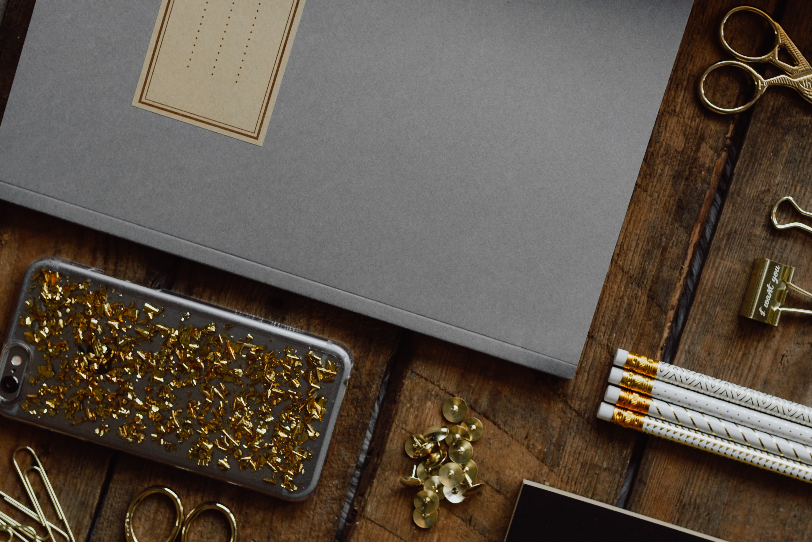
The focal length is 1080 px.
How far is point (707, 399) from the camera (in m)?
0.45
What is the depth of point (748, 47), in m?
0.46
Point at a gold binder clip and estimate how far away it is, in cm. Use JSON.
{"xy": [777, 293], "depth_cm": 46.0}
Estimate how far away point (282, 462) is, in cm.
44.9
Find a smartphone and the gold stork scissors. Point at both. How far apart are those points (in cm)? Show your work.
Smartphone: pixel (172, 379), depth ≈ 44.5 cm
Gold stork scissors: pixel (788, 77), depth ≈ 45.8 cm
Gap in the image plane ≈ 28.7 cm
Depth gap = 45.8 − 44.5 = 1.3 cm
Distance = √(gap in the image plane² + depth gap²) = √(28.7² + 1.3²) = 28.7 cm
